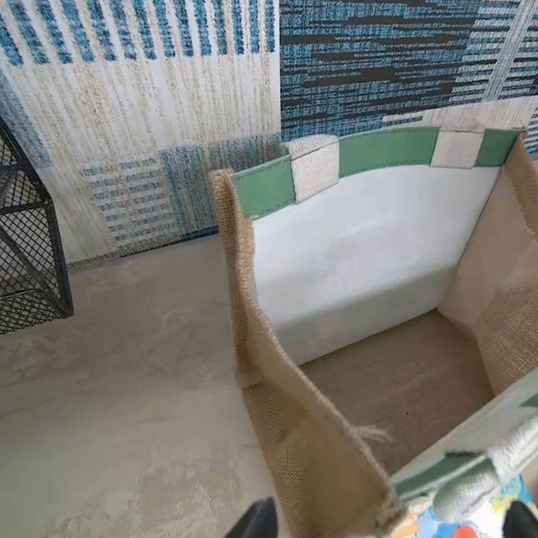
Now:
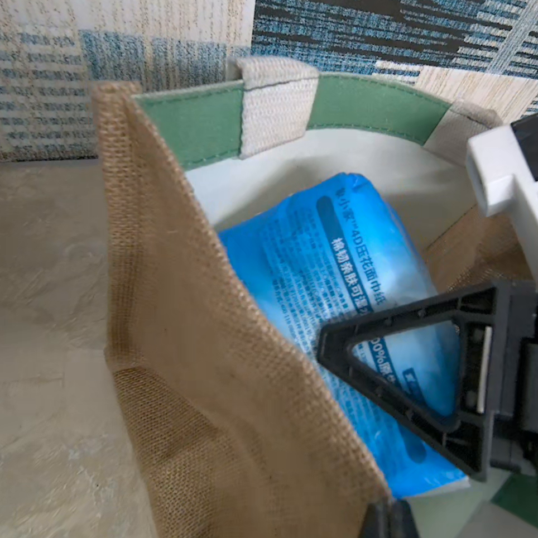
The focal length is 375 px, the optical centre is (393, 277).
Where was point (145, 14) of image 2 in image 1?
[203, 128]
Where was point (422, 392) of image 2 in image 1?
moved
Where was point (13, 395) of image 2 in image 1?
[142, 432]
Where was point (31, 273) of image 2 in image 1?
[143, 338]
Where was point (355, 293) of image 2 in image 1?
moved
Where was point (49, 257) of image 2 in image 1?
[154, 324]
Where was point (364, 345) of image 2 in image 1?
moved
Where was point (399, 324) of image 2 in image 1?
moved
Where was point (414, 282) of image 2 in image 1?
moved
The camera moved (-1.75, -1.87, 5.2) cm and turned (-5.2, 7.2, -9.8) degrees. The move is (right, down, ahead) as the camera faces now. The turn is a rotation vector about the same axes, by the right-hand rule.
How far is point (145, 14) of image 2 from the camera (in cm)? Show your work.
Same point in image 1: (203, 128)
Lens distortion: small, but non-square pixels can throw off triangulation
Estimated depth: about 30.9 cm
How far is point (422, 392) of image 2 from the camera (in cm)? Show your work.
Same point in image 1: it moved, so can't triangulate
Estimated depth: about 14.4 cm
